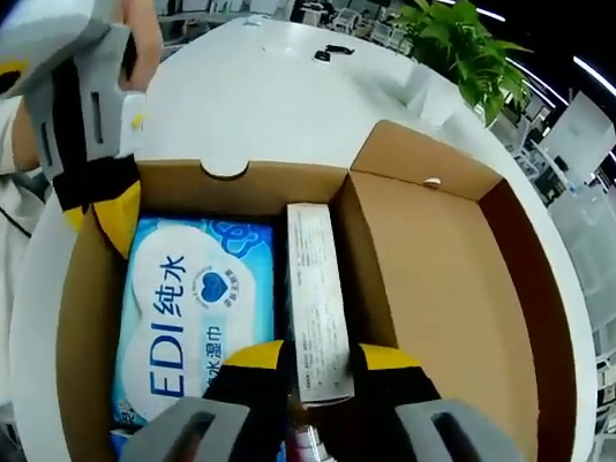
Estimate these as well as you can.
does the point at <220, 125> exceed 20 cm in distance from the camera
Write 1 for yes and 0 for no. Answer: 1
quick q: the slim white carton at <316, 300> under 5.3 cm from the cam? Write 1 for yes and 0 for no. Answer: 0
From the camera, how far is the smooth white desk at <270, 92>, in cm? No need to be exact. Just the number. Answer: 38
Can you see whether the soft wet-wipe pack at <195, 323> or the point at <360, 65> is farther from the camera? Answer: point at <360, 65>
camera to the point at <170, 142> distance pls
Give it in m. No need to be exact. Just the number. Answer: 0.25
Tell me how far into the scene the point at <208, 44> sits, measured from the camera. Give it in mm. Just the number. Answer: 526
